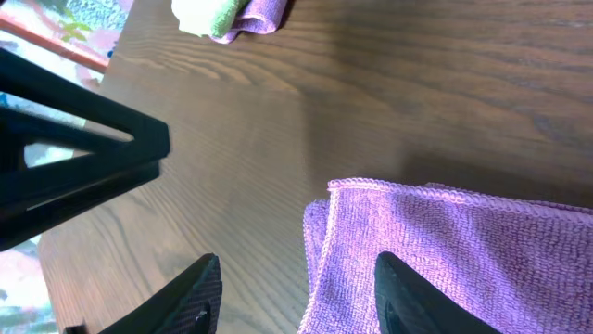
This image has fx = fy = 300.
How far forward must the end effector still travel before its fingertips draw even with the purple cloth at [498, 250] (m)? Digits only.
=> 0.027
L/R offset to the purple cloth at [498, 250] from the tips (m)? Digits only. Use signs: + is right.
=> 0.085
camera view, up or down, to get the fingers pointed at the green cloth at [205, 15]
=> up
